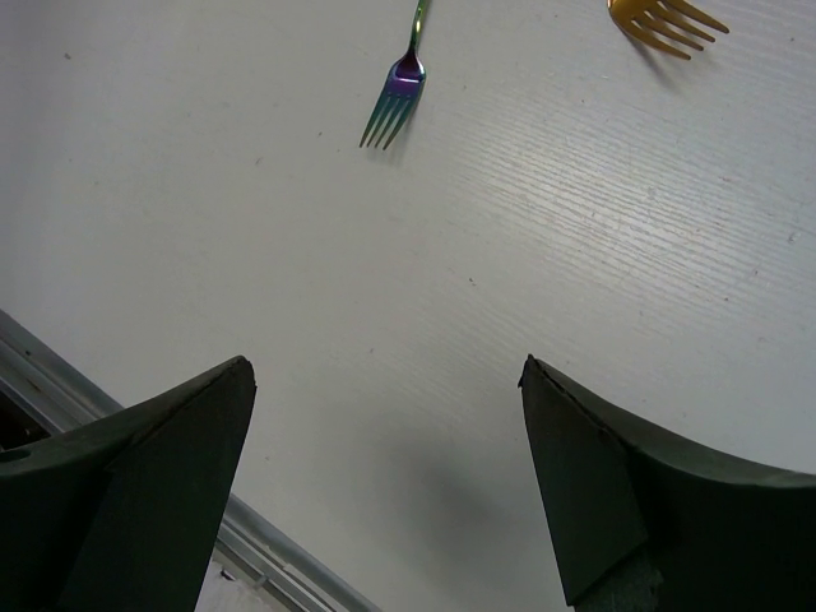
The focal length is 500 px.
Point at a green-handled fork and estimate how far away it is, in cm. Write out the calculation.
Pixel: (393, 107)
Opposite edges: (388, 71), (424, 86)
Span in pixels = √((424 − 388)² + (86 − 71)²) = 39 px
Actual span ≈ 2.4 cm
Distance from the camera = focal length × actual span ÷ span in pixels = 500 × 2.4 ÷ 39 = 30.8 cm
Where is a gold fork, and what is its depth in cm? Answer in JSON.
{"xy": [663, 19], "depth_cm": 24.5}
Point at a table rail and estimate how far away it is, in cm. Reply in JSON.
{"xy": [77, 384], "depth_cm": 38.3}
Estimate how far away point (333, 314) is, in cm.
30.6
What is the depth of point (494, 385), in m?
0.274
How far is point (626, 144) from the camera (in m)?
0.252
